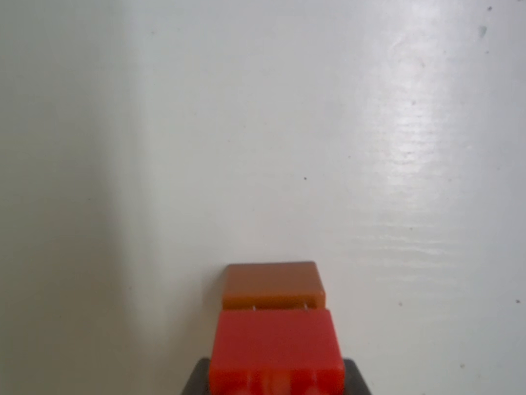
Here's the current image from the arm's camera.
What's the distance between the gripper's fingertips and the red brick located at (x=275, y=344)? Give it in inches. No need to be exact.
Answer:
It's 1 inch.
